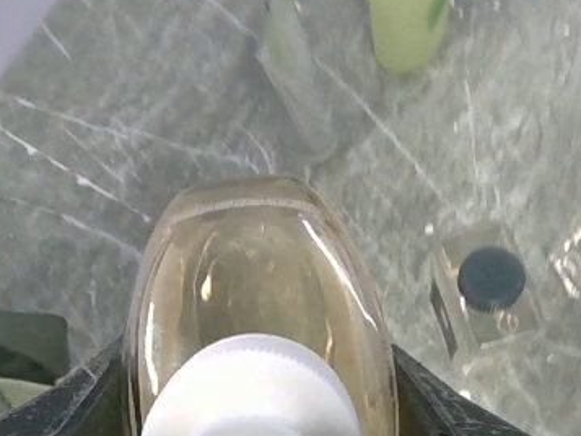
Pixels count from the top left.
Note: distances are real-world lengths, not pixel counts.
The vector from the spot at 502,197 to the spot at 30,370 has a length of 40.4 cm.
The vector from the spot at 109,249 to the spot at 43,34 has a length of 27.2 cm.
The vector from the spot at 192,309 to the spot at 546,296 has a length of 44.9 cm.
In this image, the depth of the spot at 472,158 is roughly 56.5 cm.
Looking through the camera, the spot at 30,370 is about 29.9 cm away.
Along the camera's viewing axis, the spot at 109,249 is 59.9 cm out.
